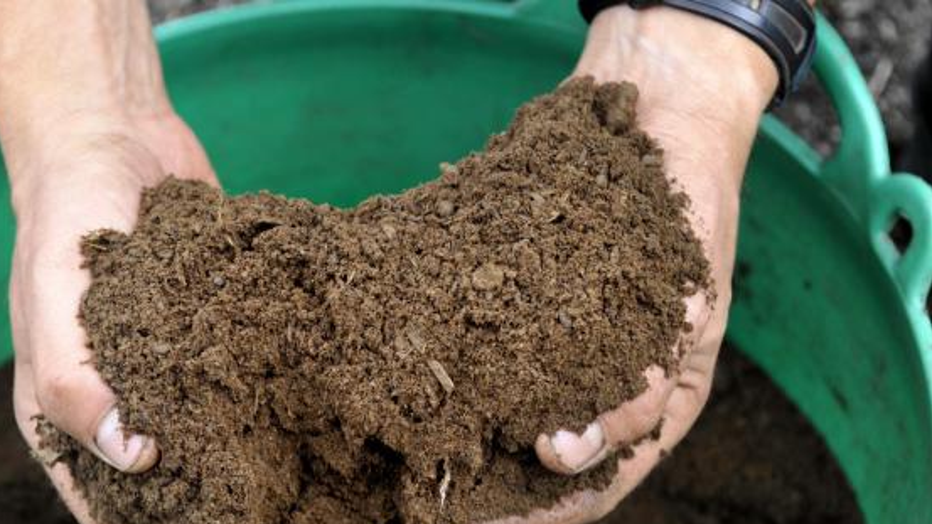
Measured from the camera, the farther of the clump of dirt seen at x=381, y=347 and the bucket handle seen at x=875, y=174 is the bucket handle.
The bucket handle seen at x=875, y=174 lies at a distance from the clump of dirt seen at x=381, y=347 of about 0.21 metres.
